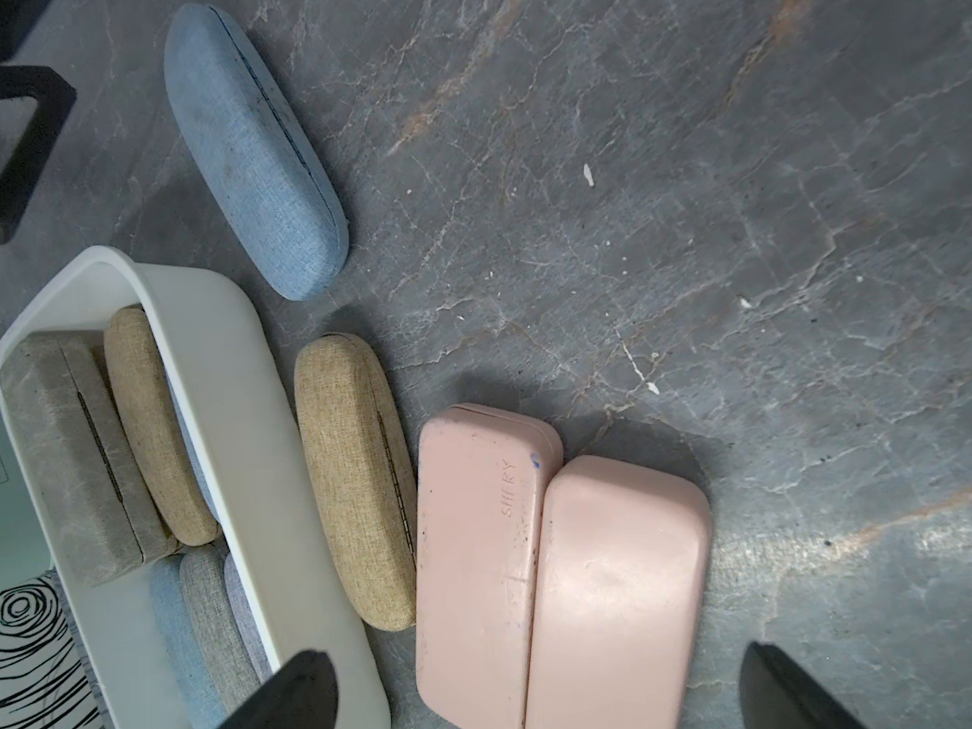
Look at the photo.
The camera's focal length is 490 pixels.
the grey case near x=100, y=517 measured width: 69 millimeters
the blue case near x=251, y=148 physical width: 60 millimeters
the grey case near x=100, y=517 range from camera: 330 millimeters
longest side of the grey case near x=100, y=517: 162 millimeters
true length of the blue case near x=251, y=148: 159 millimeters
